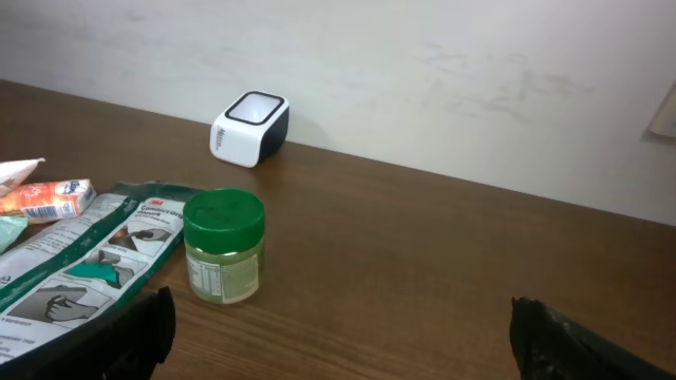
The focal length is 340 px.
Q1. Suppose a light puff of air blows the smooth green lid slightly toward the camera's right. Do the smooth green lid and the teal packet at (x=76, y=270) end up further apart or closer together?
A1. further apart

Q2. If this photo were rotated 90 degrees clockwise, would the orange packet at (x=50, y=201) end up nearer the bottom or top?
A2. top

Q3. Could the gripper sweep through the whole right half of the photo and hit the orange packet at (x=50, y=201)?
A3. no

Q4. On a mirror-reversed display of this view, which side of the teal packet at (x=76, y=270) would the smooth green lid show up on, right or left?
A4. left

